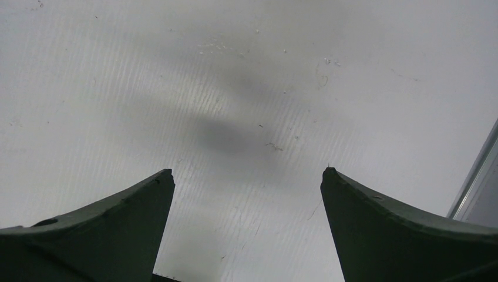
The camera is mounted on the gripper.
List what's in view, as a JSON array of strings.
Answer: ["two dark gripper fingers", "scuffed pale surface", "grey strip along the right edge"]
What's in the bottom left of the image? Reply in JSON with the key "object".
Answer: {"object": "dark gripper finger"}
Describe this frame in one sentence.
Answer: Two dark gripper fingers are held over a pale, mostly bare surface with small marks and scuffs on it.
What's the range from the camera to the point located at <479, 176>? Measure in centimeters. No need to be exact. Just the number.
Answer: 26
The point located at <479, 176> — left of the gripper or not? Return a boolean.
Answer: False
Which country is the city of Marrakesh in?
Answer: Marrakesh is in Morocco.
